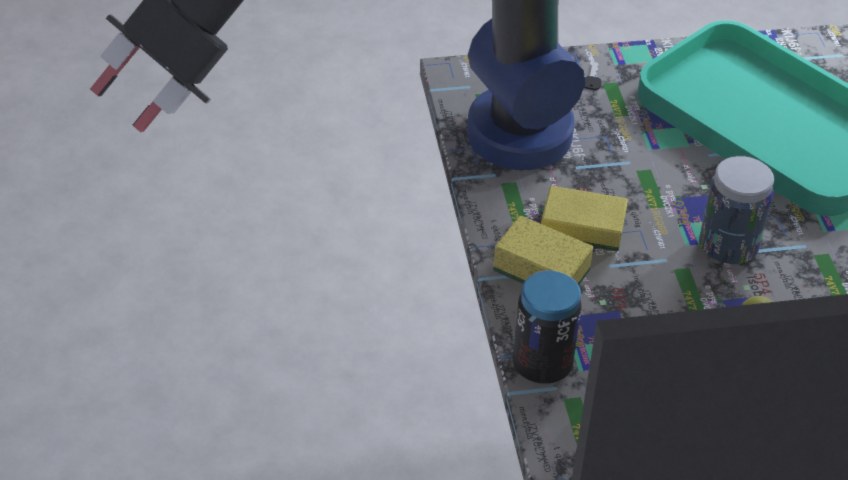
Q1. So how far away from us is the jar at pixel (736, 210) in this picture?
1) 1.0 metres
2) 0.5 metres
3) 1.7 metres
4) 3.2 metres
A1. 3) 1.7 metres

Q2. In this picture, how far from the camera is the sponge at pixel (540, 252)?
1) 0.8 metres
2) 0.4 metres
3) 1.7 metres
4) 0.2 metres
A2. 3) 1.7 metres

Q3. How far is the tray at pixel (757, 109) from me, looking through this camera?
1) 2.0 metres
2) 0.9 metres
A3. 1) 2.0 metres

Q4. depth of the point at (688, 41)
1) 1.0 metres
2) 2.0 metres
A4. 2) 2.0 metres

Q5. Distance of the tray at pixel (757, 109) relative to the sponge at pixel (540, 252)?
1) 0.4 metres
2) 0.9 metres
A5. 1) 0.4 metres

